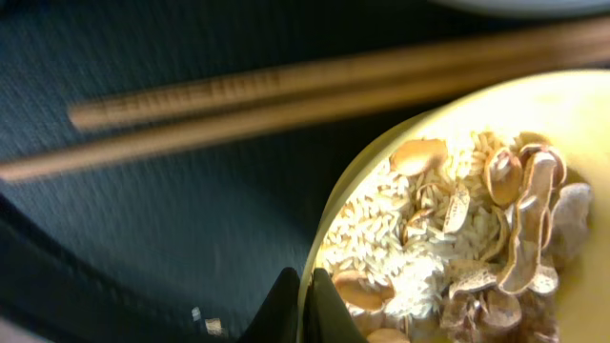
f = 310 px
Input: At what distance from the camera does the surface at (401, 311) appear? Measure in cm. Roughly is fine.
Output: 11 cm
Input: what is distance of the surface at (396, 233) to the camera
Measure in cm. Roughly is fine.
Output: 10 cm
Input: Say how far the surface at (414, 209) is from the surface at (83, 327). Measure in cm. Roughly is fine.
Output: 15 cm
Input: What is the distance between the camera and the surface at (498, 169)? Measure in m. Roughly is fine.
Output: 0.10 m
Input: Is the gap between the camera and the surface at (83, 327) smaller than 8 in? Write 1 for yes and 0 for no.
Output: 1
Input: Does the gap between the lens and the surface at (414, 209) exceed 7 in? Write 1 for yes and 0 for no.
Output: 0
